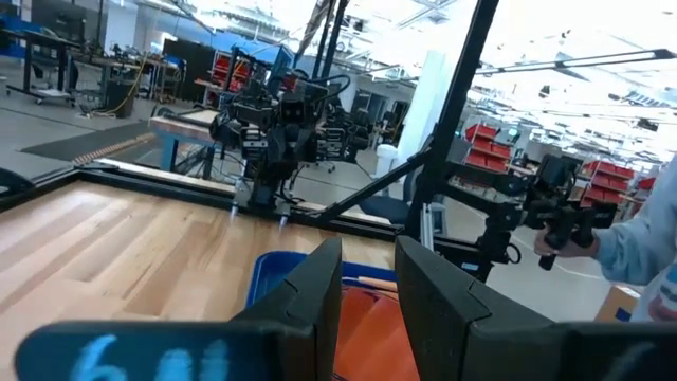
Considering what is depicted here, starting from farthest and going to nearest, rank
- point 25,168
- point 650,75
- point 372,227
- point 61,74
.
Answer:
1. point 61,74
2. point 650,75
3. point 25,168
4. point 372,227

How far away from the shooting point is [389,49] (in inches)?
199.06

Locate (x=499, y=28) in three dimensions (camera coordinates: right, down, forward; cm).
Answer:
(216.5, -225.5, 462.5)

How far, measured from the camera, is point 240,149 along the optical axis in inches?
25.29

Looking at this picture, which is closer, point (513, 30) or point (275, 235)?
point (275, 235)

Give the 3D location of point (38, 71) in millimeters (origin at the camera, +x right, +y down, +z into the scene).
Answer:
(-4246, -1718, 4766)

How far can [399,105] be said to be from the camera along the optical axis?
507.4 centimetres

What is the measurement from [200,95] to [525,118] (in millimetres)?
4756

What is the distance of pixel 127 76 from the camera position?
484.1cm

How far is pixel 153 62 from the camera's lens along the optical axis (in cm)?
481.0

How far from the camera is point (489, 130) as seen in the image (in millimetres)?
5042

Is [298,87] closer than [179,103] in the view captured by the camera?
Yes

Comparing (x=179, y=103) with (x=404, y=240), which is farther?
(x=179, y=103)

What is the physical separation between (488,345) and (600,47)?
5729mm

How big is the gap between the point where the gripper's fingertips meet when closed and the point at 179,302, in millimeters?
391

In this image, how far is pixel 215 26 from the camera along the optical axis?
4757mm

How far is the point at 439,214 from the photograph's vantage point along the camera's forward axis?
241.5 cm

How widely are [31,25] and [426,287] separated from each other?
253.79 inches

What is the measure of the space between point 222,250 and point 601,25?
5.32m

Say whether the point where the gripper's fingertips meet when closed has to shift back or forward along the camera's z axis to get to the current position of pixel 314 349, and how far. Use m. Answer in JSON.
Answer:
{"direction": "back", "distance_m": 0.055}

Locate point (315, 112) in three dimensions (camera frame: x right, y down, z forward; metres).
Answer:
(-0.046, -0.150, 0.637)

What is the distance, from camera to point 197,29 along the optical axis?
4.75m

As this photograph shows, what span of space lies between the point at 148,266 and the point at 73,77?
595.1 centimetres

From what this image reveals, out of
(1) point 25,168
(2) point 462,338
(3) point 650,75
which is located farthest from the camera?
(3) point 650,75

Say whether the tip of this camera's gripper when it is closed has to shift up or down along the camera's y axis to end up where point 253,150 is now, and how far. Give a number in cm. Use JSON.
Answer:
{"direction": "up", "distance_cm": 9.9}

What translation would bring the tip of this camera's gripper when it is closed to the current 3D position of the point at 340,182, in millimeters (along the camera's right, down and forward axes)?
(-19, -159, 4182)

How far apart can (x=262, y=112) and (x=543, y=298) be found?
353.5 centimetres
